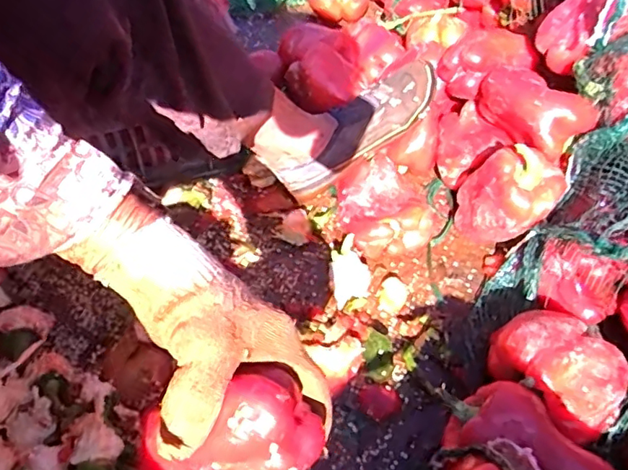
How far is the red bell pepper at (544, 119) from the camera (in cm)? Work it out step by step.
Endpoints: (484, 76), (588, 131)
Real span ≈ 13.7 cm
Span in pixels = sqrt((588 - 484)^2 + (131 - 76)^2) = 118 px
Focal length ≈ 540 px
Distance = focal length * real span / span in pixels = 540 * 13.7 / 118 = 62.7 cm
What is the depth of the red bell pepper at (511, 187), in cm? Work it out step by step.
Endpoints: (543, 154), (462, 235)
Real span ≈ 12.9 cm
Span in pixels = sqrt((543 - 462)^2 + (235 - 154)^2) = 115 px
Distance = focal length * real span / span in pixels = 540 * 12.9 / 115 = 60.6 cm
